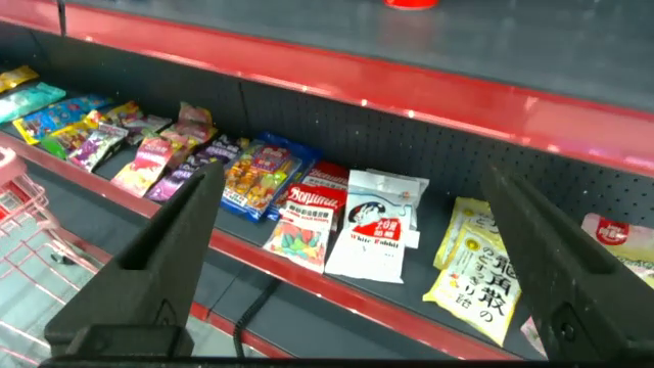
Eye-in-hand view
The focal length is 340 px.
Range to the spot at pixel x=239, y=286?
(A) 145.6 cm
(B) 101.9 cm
B
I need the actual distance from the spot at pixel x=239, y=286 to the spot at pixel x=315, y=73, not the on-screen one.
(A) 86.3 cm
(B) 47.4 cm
A
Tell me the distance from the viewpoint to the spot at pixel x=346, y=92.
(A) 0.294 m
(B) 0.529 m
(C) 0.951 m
A
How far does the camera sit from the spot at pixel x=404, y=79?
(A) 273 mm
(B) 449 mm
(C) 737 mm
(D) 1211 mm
A
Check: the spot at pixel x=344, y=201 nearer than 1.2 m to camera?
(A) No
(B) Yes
B
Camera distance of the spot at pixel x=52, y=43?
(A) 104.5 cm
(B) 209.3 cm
A
